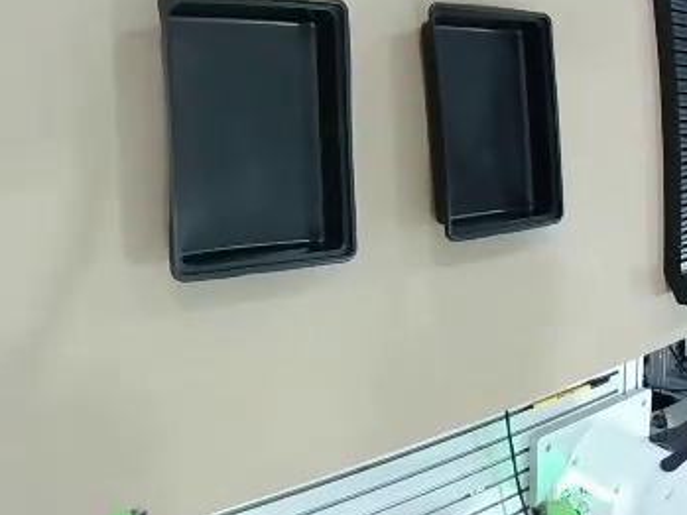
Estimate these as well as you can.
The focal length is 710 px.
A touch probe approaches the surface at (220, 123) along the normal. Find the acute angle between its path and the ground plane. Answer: about 89 degrees
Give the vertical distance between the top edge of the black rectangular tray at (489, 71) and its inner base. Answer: about 3 cm
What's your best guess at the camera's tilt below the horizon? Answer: about 59 degrees
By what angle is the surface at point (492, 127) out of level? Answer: about 1 degree
